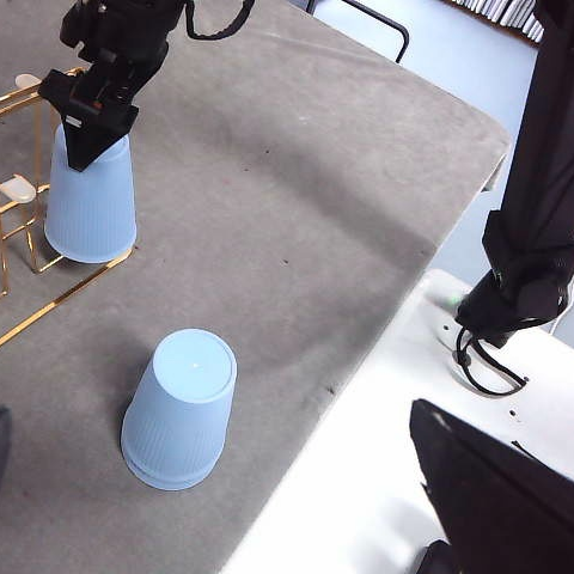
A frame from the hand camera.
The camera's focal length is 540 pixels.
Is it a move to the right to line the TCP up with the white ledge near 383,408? Yes
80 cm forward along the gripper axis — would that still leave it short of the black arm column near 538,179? No
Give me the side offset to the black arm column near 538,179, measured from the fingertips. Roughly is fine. Close to 26 cm right.
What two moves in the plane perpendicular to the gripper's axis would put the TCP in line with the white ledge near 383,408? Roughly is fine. Move 16 cm right and 22 cm down.
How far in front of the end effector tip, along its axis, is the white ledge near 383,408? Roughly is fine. Roughly 34 cm.
